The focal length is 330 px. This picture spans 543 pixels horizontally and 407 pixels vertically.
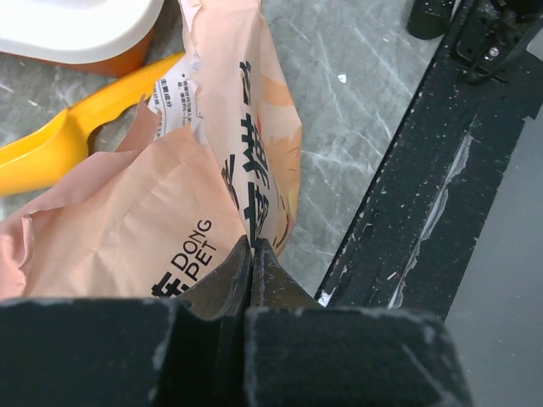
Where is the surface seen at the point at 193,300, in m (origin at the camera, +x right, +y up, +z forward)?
(-0.018, -0.023, 0.079)

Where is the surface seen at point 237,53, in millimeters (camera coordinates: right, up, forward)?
(-15, 71, 154)

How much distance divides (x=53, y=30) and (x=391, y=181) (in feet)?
0.952

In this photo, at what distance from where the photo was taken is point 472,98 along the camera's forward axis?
0.342 m

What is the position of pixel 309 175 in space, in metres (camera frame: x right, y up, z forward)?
(0.037, 0.029, 0.318)

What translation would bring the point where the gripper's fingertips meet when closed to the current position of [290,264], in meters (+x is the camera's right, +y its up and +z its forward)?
(0.024, -0.037, 0.156)

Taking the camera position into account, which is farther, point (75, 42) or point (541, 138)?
point (541, 138)

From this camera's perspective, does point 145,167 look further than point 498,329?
No

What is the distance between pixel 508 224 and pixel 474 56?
17.6 centimetres

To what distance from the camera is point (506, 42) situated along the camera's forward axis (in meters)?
0.343

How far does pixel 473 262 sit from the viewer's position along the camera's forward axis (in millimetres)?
319

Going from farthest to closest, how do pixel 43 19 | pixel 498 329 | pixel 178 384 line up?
pixel 498 329, pixel 43 19, pixel 178 384

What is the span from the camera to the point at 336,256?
311 mm

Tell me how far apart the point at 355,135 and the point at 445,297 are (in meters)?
0.177

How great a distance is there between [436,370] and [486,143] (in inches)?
14.82

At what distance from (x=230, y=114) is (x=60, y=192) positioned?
0.148m

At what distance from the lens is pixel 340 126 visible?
1.073ft

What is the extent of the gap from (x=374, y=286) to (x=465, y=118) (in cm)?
19.7

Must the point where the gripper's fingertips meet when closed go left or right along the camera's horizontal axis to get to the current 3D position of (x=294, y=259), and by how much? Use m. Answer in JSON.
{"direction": "right", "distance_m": 0.028}

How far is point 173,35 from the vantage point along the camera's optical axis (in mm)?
321

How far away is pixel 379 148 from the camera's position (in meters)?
0.328

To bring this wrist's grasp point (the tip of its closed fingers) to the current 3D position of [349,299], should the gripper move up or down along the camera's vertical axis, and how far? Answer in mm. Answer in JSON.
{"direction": "down", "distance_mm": 69}

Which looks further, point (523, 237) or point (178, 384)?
point (523, 237)

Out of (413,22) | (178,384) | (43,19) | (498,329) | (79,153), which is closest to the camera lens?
(178,384)

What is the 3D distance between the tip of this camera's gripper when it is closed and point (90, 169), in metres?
0.150

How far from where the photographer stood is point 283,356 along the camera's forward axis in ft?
0.101

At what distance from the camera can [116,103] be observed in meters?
0.276
